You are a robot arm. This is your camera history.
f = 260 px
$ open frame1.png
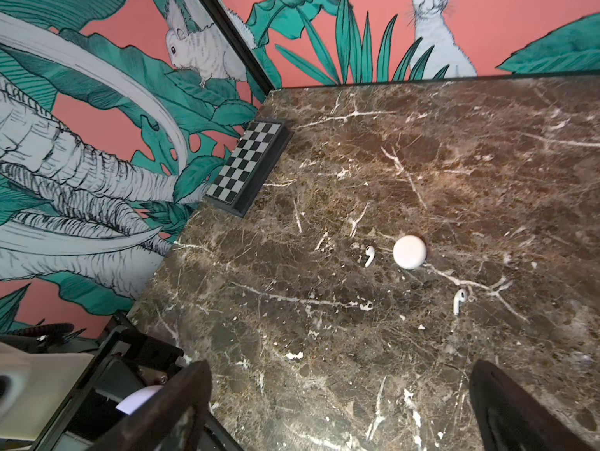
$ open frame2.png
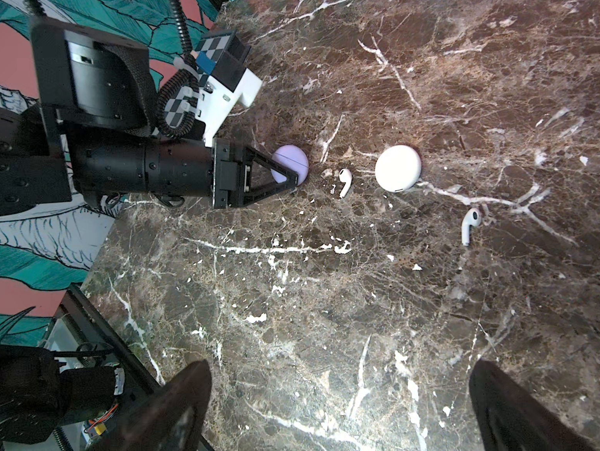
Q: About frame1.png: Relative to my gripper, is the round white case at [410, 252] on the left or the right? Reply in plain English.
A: Confirmed: right.
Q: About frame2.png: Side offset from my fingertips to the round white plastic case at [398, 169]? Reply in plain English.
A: About 2.6 inches right.
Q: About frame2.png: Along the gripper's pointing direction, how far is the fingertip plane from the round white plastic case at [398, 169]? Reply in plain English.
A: Something like 8.4 inches.
